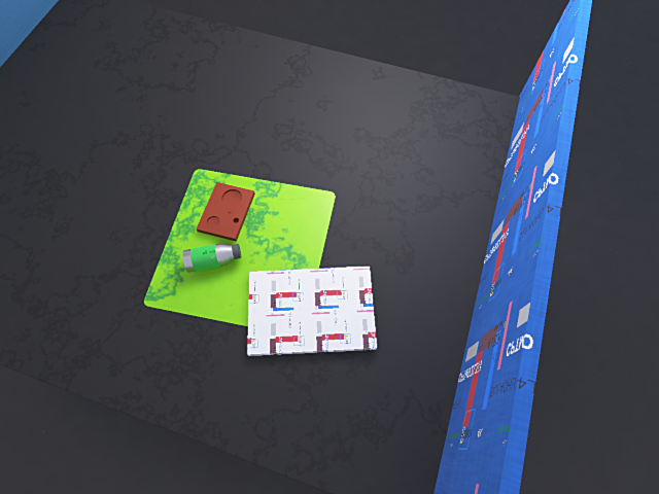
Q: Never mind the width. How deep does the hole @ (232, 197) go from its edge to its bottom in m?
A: approximately 0.006 m
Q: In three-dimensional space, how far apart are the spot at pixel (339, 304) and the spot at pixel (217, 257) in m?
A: approximately 0.252 m
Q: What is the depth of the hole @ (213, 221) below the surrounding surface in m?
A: approximately 0.005 m
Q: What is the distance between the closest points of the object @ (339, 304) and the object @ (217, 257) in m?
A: approximately 0.033 m
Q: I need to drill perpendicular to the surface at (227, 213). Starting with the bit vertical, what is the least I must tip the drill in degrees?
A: approximately 0°
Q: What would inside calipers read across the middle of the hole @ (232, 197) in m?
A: approximately 0.043 m
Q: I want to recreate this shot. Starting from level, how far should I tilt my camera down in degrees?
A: approximately 65°
